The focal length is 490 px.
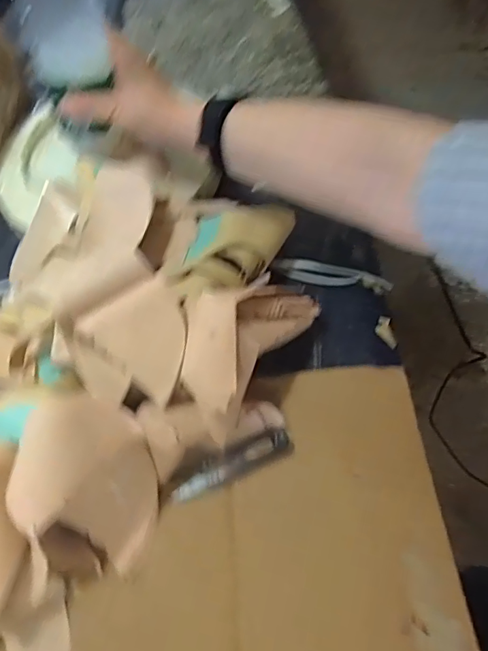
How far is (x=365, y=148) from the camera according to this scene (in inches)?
13.73

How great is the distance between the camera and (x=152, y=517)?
0.340m

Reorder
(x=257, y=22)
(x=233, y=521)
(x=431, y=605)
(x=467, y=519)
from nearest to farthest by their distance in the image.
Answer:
(x=431, y=605) < (x=233, y=521) < (x=257, y=22) < (x=467, y=519)

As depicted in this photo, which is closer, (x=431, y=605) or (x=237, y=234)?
(x=431, y=605)

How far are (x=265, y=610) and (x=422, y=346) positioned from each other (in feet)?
3.274

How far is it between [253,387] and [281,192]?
0.525 feet

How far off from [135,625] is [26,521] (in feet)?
0.329

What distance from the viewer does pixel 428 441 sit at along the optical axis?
44.87 inches

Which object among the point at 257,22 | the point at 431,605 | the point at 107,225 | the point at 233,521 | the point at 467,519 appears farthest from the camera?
the point at 467,519

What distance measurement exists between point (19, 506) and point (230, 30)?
0.660 metres

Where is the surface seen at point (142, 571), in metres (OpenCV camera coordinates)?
(-0.071, 0.171, 0.324)

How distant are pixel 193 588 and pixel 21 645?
4.58 inches

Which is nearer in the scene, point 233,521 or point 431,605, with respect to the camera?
point 431,605

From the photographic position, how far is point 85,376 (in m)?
0.352

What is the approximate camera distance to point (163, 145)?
46.6cm

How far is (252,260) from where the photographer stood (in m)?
0.449

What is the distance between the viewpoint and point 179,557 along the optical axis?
1.082ft

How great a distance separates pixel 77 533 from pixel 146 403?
0.334 ft

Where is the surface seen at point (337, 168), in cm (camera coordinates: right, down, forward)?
(6.5, -11.2, 37.0)

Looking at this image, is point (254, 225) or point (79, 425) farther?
point (254, 225)

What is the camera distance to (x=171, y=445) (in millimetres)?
342

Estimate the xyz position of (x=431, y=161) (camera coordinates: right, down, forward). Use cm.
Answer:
(10.6, -9.3, 30.2)

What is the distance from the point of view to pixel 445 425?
45.67 inches
